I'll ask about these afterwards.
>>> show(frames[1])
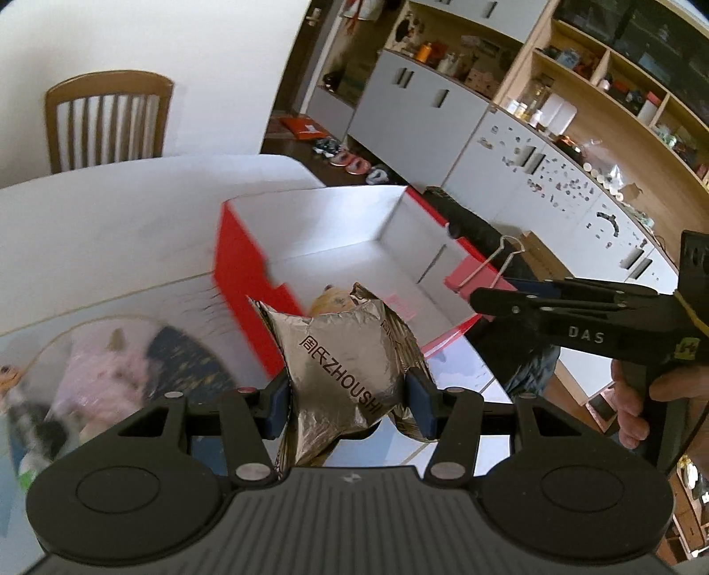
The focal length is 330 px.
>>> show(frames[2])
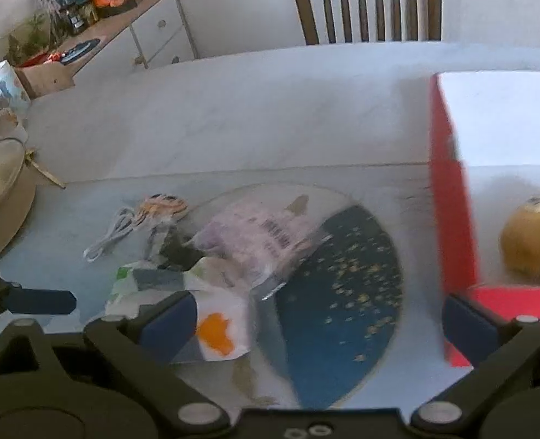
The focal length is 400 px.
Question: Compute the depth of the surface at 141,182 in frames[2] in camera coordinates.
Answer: Somewhere near 0.47 metres.

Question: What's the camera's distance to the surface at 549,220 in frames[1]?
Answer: Roughly 1.54 metres from the viewpoint.

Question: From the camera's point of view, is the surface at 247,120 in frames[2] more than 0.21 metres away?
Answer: Yes

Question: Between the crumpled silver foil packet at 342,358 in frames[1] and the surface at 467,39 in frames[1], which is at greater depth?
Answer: Probably the surface at 467,39 in frames[1].

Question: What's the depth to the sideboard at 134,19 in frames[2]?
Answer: The camera is 0.98 metres from the sideboard at 134,19 in frames[2].

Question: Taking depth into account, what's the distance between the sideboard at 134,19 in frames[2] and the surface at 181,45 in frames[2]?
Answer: That's roughly 0.28 metres.

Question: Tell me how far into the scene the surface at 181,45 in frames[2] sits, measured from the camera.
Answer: Maybe 1.24 metres.

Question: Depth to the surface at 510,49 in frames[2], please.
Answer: Close to 0.49 metres.

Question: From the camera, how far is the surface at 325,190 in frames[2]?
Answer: It's 0.39 metres away.

